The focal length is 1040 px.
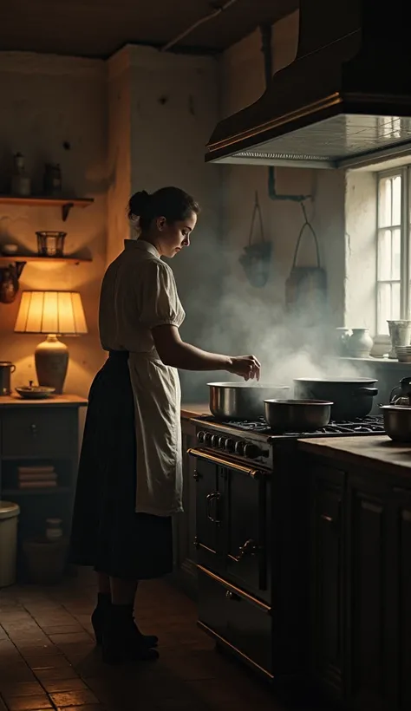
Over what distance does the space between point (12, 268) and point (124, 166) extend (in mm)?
805

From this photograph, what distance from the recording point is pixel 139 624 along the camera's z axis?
4238 millimetres

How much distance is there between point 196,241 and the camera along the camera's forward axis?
5.45 metres

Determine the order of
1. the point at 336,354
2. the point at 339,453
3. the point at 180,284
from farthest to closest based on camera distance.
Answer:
the point at 180,284 > the point at 336,354 > the point at 339,453

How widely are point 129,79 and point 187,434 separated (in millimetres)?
1945

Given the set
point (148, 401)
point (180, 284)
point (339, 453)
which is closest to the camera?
point (339, 453)

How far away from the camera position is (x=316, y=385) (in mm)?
3734

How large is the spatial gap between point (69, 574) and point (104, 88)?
8.61 ft

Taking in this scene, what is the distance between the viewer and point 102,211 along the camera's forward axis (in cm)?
576

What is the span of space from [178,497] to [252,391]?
0.46 metres

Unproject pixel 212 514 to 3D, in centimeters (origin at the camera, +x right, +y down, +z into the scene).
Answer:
(2, 57, 374)

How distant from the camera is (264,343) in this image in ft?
16.9

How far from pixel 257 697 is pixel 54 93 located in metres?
3.52

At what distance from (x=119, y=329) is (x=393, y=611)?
141 cm

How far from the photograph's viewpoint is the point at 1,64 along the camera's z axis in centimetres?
547

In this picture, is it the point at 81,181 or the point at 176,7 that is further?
the point at 81,181

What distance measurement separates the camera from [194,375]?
5344 mm

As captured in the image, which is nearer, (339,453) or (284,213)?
(339,453)

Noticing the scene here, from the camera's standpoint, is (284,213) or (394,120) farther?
(284,213)

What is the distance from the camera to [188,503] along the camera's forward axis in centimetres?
456

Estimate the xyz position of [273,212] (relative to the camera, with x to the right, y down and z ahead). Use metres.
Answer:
(0.33, -0.70, 5.05)

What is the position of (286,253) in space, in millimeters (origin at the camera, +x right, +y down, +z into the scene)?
(389, -489, 4965)

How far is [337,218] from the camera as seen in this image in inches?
179
